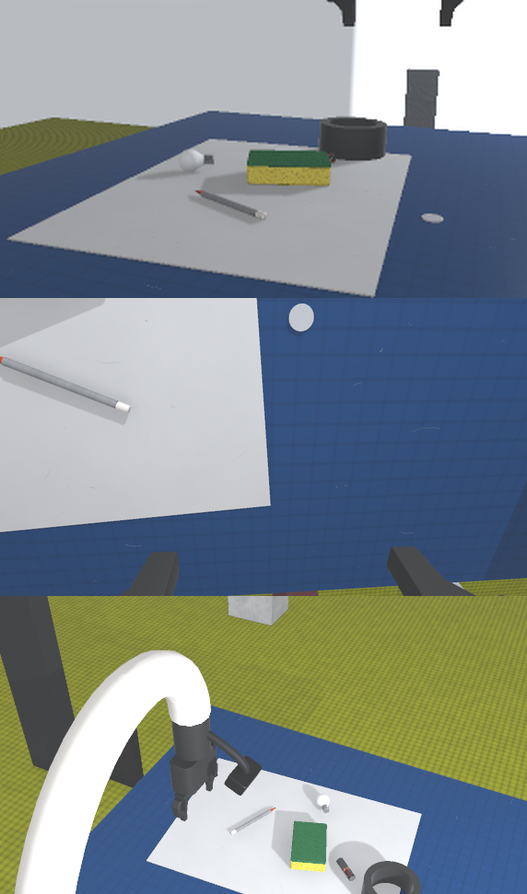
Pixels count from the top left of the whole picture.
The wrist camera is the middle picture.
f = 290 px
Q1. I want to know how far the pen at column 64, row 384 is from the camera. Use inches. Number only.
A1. 9.8

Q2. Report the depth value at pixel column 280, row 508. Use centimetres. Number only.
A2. 33.1

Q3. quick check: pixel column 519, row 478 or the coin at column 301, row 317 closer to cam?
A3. coin at column 301, row 317

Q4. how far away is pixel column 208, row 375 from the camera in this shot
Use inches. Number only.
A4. 10.3

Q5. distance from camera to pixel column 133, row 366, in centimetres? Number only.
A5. 25.5

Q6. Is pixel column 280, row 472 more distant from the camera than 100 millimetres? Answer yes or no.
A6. Yes.

